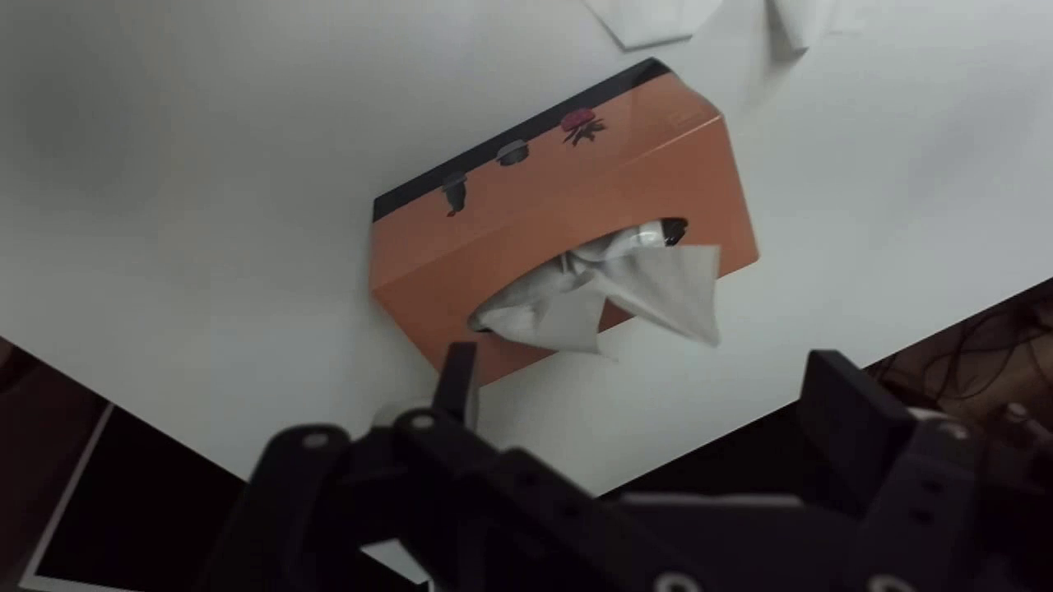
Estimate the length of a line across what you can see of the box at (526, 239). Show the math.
Real size: about 23.5 cm
Opposite edges: (382, 305), (731, 146)
Apparent size = sqrt((731 - 382)^2 + (305 - 146)^2) = 384 px
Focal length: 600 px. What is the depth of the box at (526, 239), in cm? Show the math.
Depth = focal length * real size / apparent size = 600 * 23.5 / 384 = 36.7 cm
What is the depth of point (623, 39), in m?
0.43
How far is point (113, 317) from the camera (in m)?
0.49
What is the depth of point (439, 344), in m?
0.41
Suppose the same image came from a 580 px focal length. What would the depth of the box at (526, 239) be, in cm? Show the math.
Depth = focal length * real size / apparent size = 580 * 23.5 / 384 = 35.5 cm
